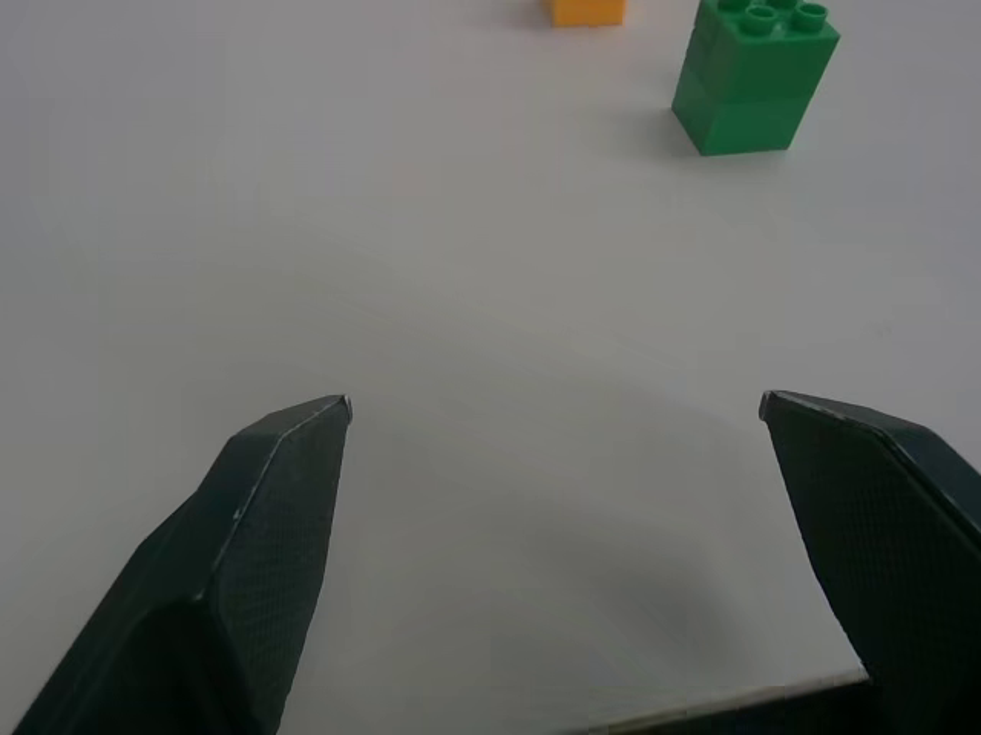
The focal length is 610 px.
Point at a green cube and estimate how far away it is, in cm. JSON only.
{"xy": [753, 74], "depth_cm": 16.4}
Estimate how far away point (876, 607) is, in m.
0.070
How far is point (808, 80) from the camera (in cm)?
16.8
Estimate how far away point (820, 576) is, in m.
0.083
